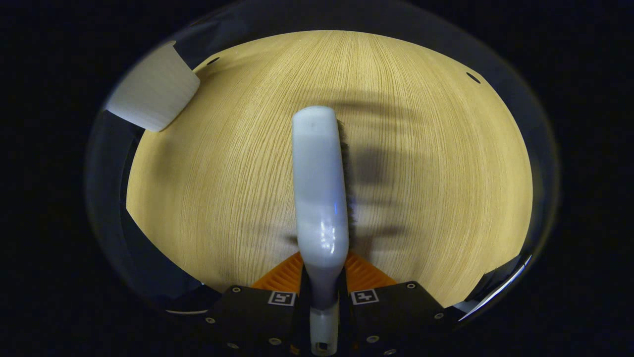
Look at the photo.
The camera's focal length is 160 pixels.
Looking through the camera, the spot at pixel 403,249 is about 0.140 m away.
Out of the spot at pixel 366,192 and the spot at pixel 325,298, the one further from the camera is the spot at pixel 366,192.
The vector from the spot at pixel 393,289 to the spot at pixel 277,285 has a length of 0.070 m.
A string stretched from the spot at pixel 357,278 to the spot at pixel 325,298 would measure 0.039 m.
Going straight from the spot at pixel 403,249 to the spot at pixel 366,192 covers 0.085 m.
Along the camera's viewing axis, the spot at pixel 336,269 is 0.097 m out.
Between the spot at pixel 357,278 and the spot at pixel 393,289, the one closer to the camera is the spot at pixel 393,289.
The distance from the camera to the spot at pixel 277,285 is 0.079 m.
